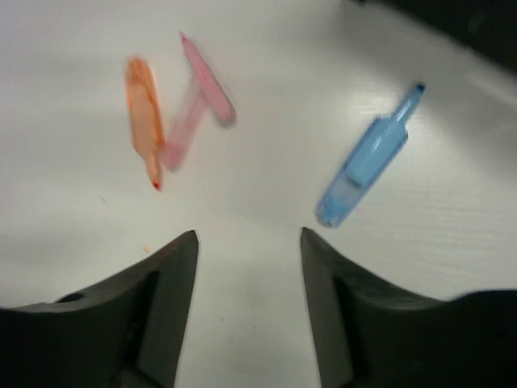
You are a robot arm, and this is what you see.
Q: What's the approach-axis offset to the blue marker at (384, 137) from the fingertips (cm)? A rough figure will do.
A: Roughly 9 cm.
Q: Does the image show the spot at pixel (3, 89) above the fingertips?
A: Yes.
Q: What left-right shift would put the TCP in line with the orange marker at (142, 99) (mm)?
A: 95 mm left, more or less.
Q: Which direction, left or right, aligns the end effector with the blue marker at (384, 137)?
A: Should be right.
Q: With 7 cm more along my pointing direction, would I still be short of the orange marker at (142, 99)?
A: yes
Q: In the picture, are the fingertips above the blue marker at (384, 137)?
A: No.
